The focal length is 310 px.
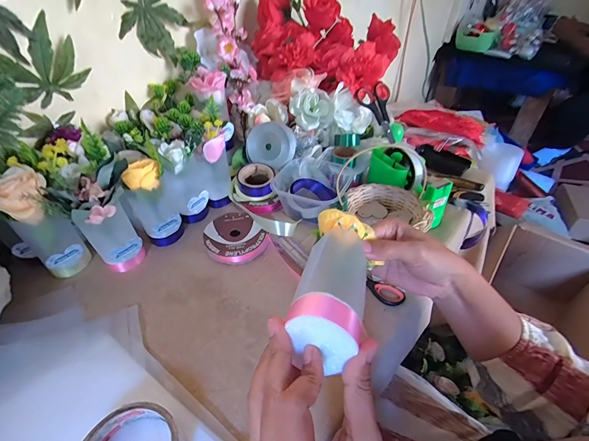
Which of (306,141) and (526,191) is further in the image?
(526,191)

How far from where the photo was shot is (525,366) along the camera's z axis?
313mm

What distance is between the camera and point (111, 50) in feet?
1.52

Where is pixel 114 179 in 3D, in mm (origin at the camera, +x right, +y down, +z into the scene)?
(-230, -52, 398)

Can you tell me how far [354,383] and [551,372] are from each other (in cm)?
24.9

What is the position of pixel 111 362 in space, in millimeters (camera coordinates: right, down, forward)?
(-200, 156, 342)

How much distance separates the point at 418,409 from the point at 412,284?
0.696 feet

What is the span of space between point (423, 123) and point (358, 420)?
106.8cm

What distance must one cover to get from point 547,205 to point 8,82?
1.70 metres

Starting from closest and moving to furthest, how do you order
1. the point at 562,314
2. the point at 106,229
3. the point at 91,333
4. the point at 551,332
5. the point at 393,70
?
the point at 551,332, the point at 91,333, the point at 106,229, the point at 562,314, the point at 393,70

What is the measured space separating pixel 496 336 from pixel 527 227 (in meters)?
0.74

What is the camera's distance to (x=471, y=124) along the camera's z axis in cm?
104.0

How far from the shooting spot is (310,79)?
0.55 m

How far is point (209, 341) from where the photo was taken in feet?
1.19

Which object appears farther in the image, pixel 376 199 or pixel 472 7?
pixel 472 7

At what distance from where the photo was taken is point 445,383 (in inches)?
27.62

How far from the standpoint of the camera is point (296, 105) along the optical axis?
22.19 inches

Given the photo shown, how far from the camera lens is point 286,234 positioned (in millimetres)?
463

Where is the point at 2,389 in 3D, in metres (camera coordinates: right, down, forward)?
(-0.298, 0.173, 0.319)

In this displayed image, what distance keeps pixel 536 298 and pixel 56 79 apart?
1.30 meters

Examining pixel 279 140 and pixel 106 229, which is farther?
pixel 279 140

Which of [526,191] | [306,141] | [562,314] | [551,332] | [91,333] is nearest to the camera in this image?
[551,332]

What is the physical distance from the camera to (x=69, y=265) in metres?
0.43
